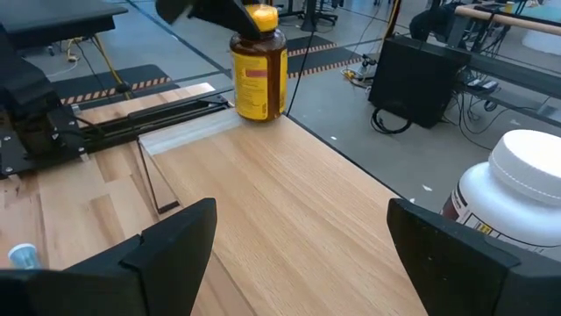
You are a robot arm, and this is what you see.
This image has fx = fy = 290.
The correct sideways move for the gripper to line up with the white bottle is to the right.
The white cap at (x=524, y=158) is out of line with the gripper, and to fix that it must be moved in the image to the left.
